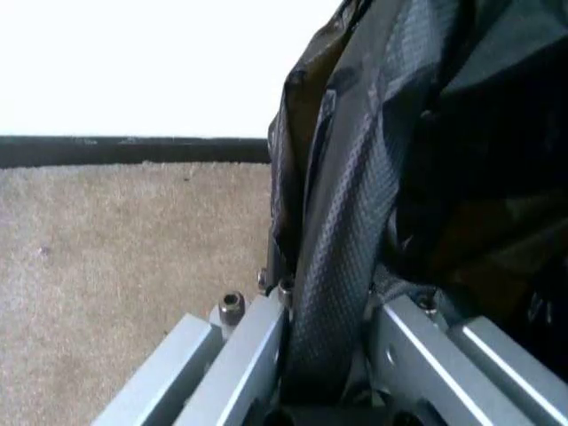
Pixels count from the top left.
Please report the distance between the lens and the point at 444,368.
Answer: 2.5 inches
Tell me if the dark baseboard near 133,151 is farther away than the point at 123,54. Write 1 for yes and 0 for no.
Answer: 1
